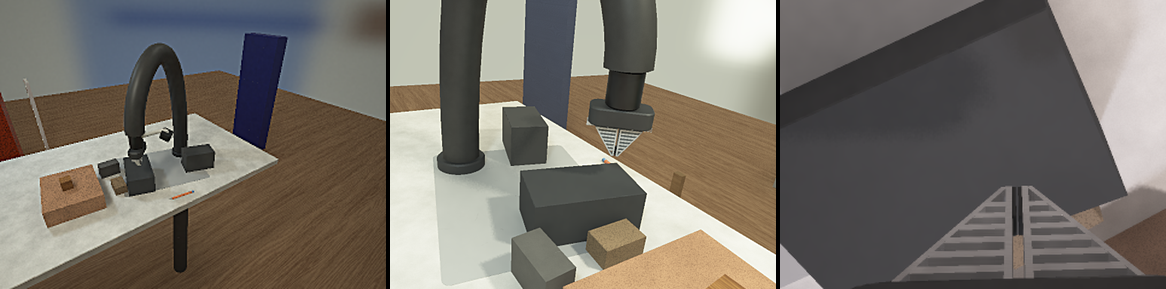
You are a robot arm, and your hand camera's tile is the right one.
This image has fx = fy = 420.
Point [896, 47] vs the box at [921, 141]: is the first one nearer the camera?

no

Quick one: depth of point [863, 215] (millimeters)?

218 mm

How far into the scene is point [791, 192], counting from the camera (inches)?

8 in

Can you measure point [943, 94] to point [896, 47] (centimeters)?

6 cm

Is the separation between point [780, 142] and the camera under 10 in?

yes

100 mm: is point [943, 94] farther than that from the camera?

yes

